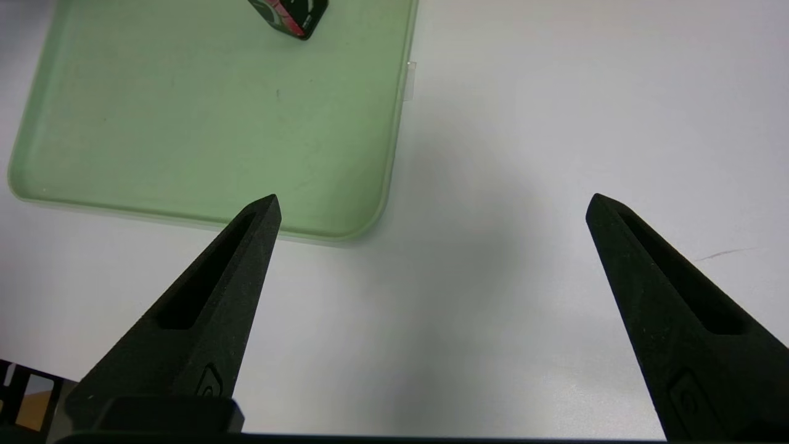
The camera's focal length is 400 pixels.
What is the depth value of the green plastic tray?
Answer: ~34.1 cm
